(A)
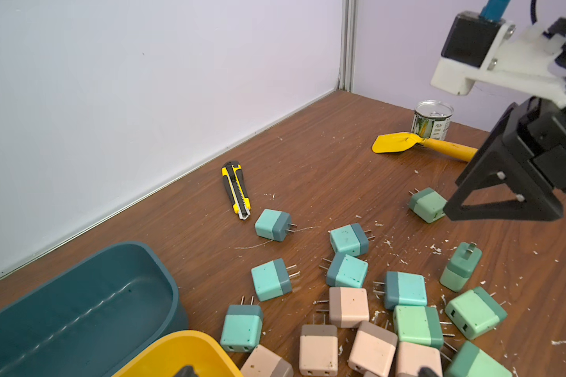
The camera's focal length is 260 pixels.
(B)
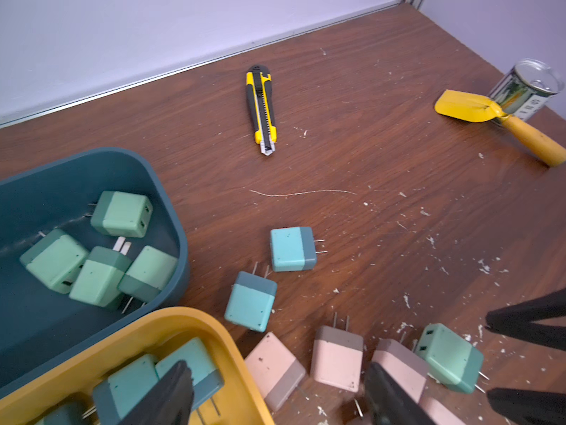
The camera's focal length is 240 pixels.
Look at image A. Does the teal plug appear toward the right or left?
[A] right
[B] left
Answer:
A
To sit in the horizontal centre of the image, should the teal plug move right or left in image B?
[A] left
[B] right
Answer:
B
